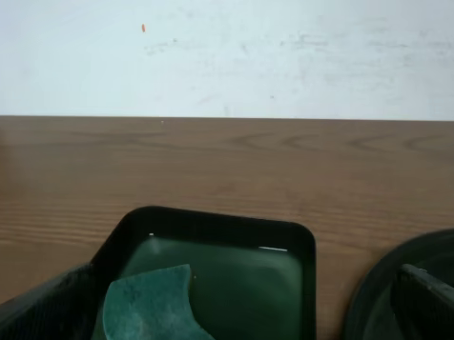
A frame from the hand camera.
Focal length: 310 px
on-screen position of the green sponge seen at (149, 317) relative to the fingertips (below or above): below
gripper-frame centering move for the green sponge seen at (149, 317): left 6.9 cm, then down 12.0 cm
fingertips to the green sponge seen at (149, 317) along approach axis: 8.2 cm
